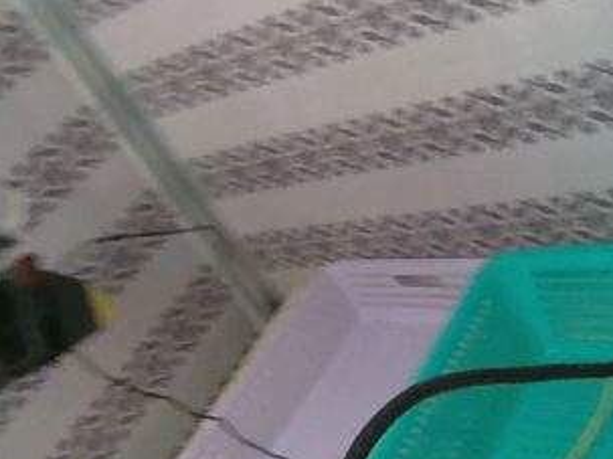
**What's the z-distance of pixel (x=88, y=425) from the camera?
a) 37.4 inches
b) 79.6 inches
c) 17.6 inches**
a)

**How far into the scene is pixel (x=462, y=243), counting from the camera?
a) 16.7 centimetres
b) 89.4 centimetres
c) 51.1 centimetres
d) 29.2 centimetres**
b)

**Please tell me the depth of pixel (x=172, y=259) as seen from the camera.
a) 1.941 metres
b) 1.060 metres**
b)

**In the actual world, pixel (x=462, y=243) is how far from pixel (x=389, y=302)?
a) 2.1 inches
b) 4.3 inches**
b)

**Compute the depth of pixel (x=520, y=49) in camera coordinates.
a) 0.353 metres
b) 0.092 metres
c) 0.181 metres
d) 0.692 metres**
d)

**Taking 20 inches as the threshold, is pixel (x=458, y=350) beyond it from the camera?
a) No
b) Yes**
b)

